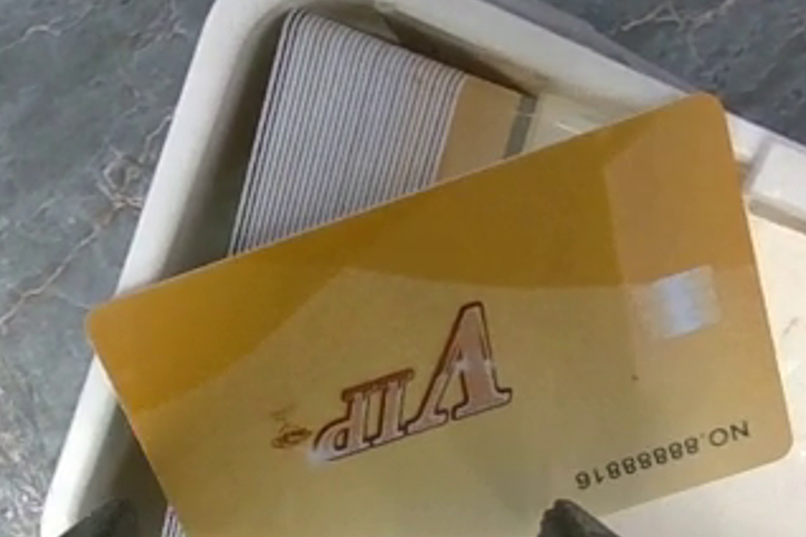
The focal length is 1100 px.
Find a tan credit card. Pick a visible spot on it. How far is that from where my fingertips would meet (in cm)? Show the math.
Where the fingertips would meet: at (337, 522), depth: about 15.0 cm
Tan credit card: at (477, 355), depth: about 14.6 cm
Ahead = object depth - fingertip depth = 14.6 - 15.0 = -0.4 cm
Right of the fingertips: about 1.9 cm
Down from the fingertips: about -2.2 cm
Straight-line distance = sqrt(ahead^2 + right^2 + down^2) = sqrt((-0.4)^2 + 1.9^2 + (-2.2)^2) = 2.9 cm
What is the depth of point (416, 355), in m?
0.146
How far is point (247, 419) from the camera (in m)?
0.149
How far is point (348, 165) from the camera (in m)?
0.145
